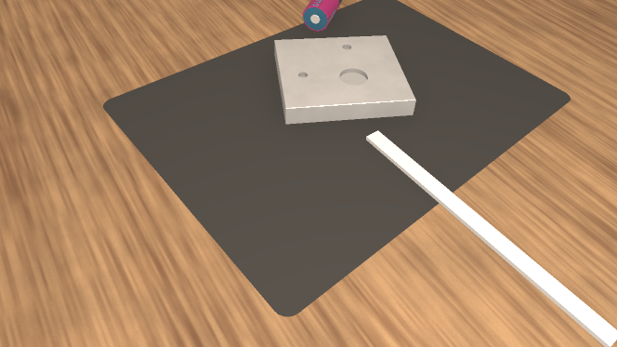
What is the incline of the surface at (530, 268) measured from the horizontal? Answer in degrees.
0
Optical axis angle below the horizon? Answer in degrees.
47
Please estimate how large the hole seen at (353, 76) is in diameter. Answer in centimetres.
2.9
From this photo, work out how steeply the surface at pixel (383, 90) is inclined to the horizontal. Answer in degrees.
0
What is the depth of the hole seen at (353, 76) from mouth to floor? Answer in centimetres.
0.5
